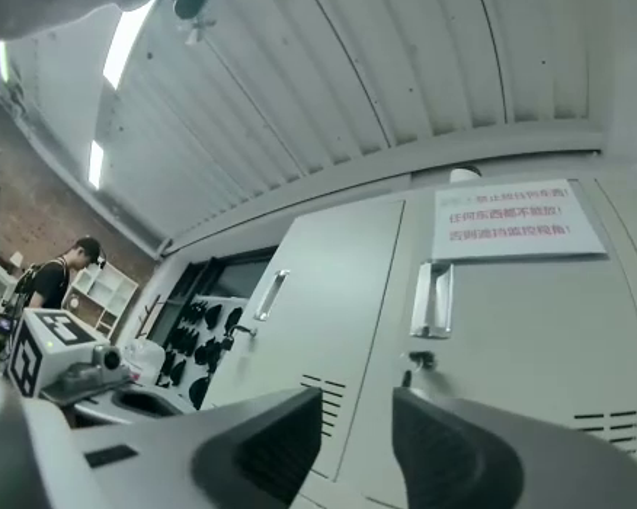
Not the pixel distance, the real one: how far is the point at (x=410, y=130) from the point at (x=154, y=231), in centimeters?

478.8 centimeters

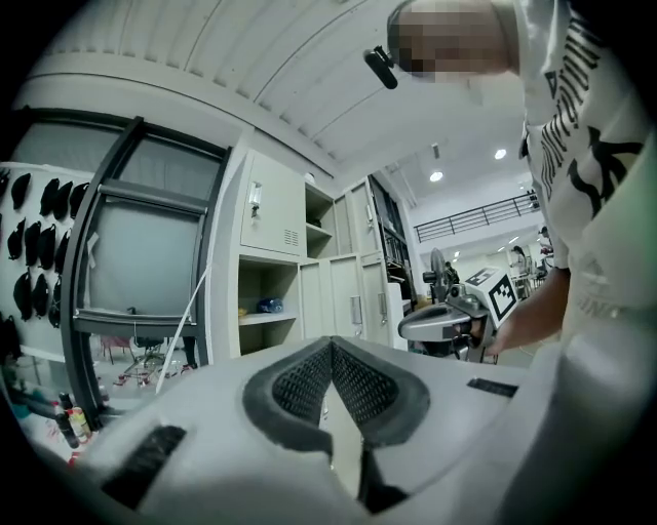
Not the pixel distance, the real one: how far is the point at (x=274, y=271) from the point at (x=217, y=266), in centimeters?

29.0 centimeters

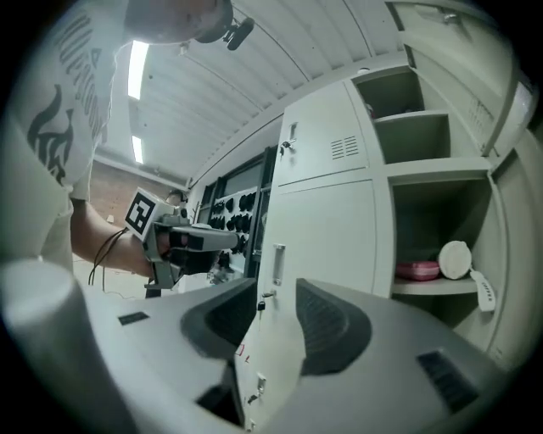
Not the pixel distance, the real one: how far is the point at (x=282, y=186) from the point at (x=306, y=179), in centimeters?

8.0 centimeters

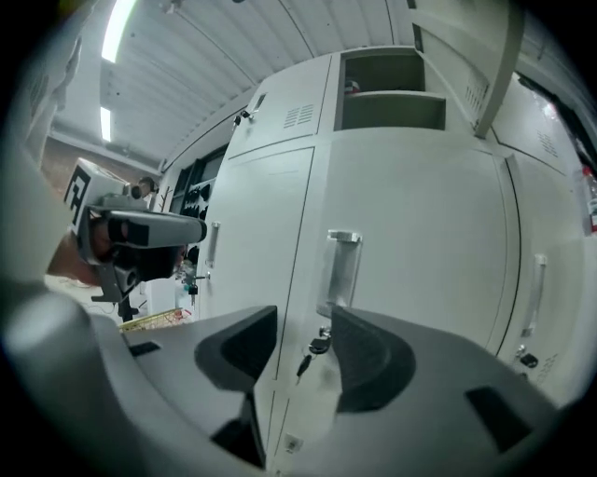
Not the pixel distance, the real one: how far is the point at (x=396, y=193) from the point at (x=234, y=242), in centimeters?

28.3 centimeters

